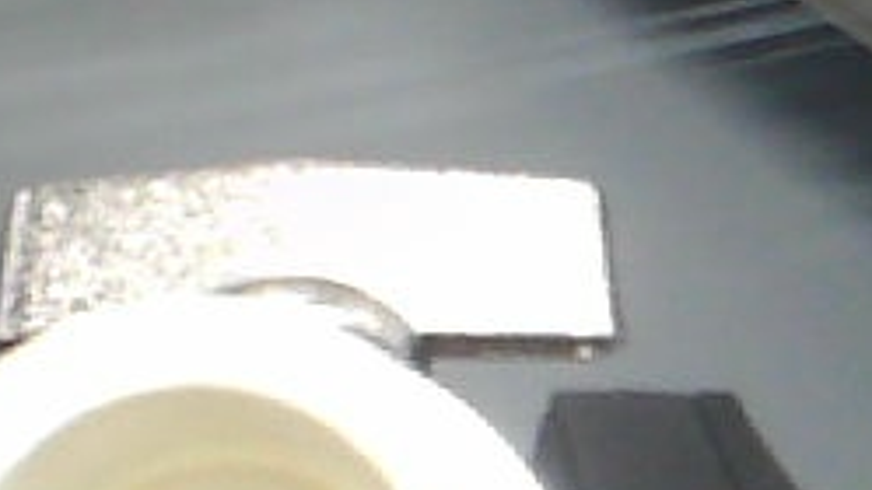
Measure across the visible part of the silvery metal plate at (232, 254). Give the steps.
True size ≈ 9.6 cm
Endpoints: (4, 256), (607, 252)
Size in the image = √((607 − 4)² + (256 − 252)²) = 603 px
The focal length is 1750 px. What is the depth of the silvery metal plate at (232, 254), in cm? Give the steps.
Distance = focal length × true size / size in the image = 1750 × 9.6 / 603 = 27.9 cm
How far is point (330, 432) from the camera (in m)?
0.11
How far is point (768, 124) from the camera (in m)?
2.19
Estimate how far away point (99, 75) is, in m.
2.33
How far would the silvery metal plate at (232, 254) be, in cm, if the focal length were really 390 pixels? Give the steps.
Distance = focal length × true size / size in the image = 390 × 9.6 / 603 = 6.2 cm
